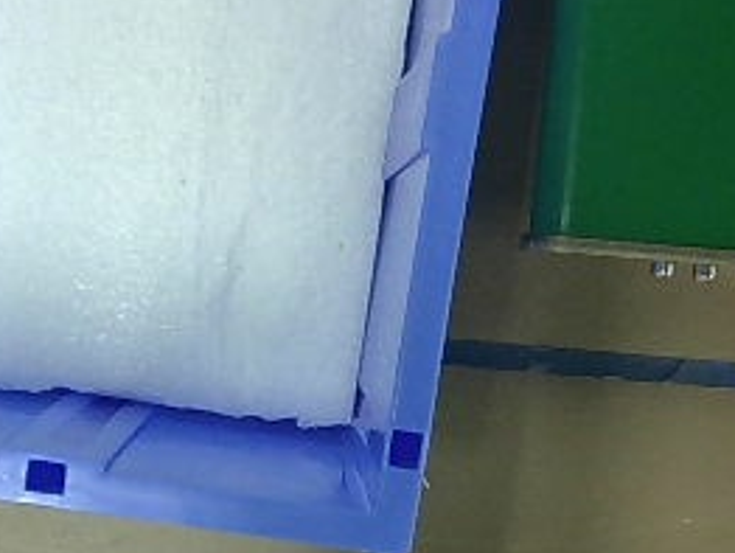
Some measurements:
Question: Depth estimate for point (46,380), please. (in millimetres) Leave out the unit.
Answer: 437

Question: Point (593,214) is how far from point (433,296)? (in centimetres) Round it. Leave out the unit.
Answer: 9

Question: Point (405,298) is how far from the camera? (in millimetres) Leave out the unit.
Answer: 354

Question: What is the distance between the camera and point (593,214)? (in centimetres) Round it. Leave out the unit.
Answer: 42

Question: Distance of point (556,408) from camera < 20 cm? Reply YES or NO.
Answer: NO

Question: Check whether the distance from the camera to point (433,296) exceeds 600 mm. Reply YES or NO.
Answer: NO

